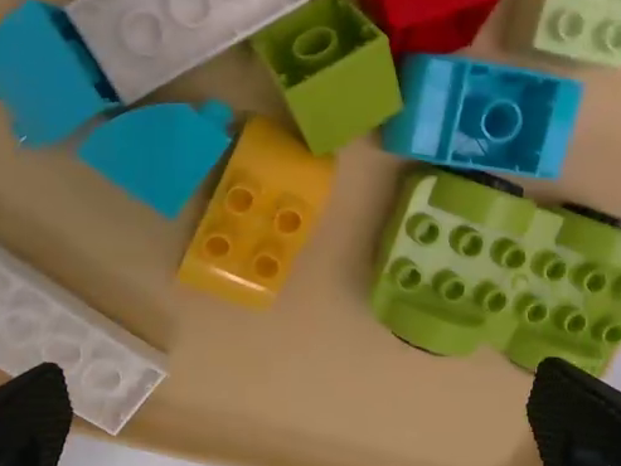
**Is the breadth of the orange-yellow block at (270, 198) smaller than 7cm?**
Yes

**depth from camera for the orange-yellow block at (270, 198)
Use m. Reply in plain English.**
The orange-yellow block at (270, 198) is at a depth of 0.15m.

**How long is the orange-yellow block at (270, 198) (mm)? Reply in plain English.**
End to end, the orange-yellow block at (270, 198) spans about 56mm.

